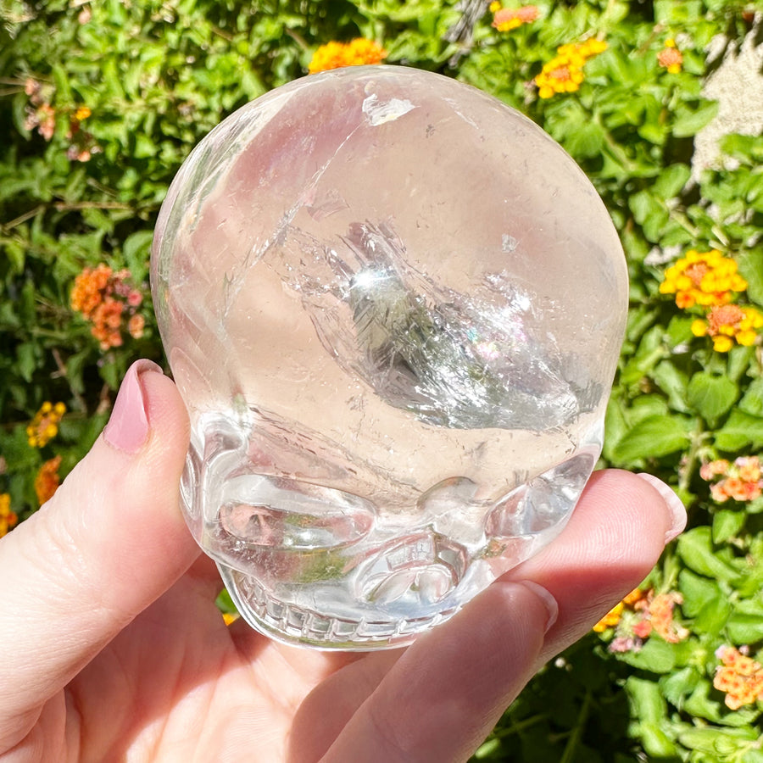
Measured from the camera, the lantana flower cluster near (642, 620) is 41.6 cm away.
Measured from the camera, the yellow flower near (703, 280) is 39.5 cm away.
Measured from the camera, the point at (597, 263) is 28.0 cm away.
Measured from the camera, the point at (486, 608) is 28.1 cm away.
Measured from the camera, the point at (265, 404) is 27.8 cm away.
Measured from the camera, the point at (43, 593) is 30.4 cm away.
